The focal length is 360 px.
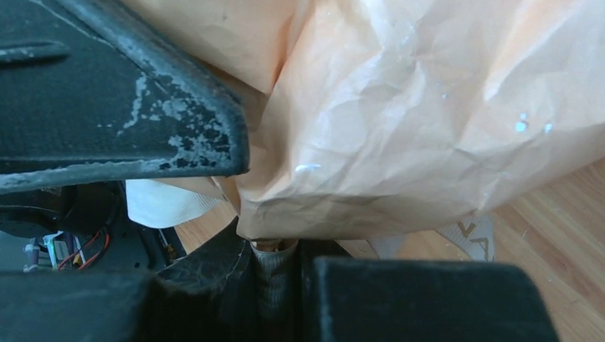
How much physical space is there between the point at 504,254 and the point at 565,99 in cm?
27.5

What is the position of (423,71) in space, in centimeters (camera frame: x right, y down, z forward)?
(2.1, -1.7, 6.1)

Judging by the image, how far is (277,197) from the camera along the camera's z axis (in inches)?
2.79

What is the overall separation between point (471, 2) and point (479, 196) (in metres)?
0.04

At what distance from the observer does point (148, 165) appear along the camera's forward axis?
0.06 meters

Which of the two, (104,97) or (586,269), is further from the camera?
(586,269)

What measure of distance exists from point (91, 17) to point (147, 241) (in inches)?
14.80

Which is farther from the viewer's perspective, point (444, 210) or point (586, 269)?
point (586, 269)

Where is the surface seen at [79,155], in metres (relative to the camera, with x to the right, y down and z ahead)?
(-0.041, -0.003, 0.065)

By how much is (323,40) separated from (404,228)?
1.76 inches

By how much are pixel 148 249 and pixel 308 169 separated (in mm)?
371

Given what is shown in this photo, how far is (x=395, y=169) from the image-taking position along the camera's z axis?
0.07m

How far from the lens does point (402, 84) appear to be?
6.2cm

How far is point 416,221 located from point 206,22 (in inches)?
2.33

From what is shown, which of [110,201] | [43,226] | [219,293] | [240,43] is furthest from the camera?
[110,201]

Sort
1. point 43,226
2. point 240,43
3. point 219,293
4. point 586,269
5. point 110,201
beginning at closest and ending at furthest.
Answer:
point 219,293, point 240,43, point 586,269, point 43,226, point 110,201

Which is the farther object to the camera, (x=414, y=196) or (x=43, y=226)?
(x=43, y=226)

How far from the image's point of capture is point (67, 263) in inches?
16.05

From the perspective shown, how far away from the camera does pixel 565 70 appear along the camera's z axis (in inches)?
2.40

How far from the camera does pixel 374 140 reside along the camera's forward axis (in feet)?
0.21

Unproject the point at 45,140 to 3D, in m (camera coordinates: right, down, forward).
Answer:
(-0.047, -0.006, 0.064)

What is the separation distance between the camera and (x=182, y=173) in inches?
2.50

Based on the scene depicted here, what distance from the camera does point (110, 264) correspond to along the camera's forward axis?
1.275 feet
